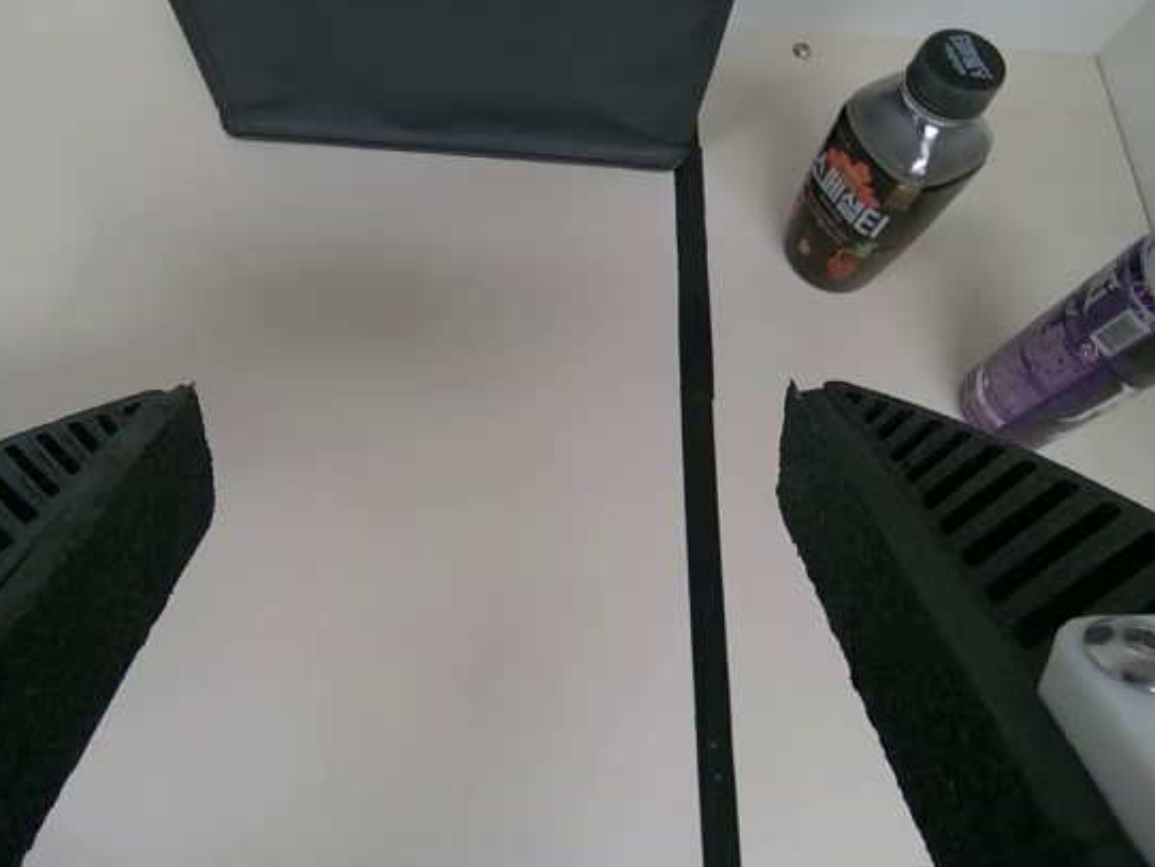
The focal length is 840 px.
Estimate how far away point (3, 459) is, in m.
0.088
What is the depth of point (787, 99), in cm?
57.9
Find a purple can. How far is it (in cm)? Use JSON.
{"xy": [1153, 314], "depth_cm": 35.0}
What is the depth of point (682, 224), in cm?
52.6
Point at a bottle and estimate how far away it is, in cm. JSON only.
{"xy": [911, 137], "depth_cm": 40.1}
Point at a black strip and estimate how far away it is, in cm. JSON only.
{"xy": [693, 271], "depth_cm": 51.1}
